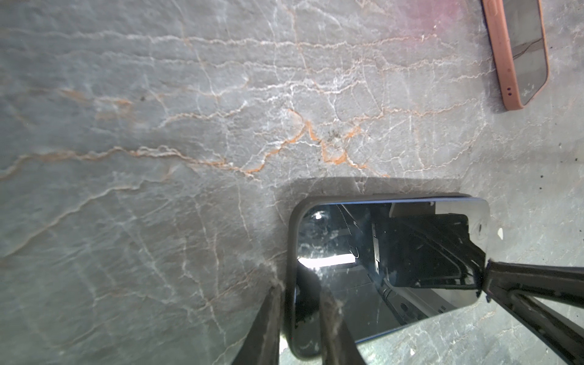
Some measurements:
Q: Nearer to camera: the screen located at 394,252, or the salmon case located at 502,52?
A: the screen
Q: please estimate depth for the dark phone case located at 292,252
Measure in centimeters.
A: 9.6 centimeters
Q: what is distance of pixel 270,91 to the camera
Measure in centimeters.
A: 9.5 centimeters
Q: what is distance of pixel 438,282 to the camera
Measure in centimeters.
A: 13.4 centimeters
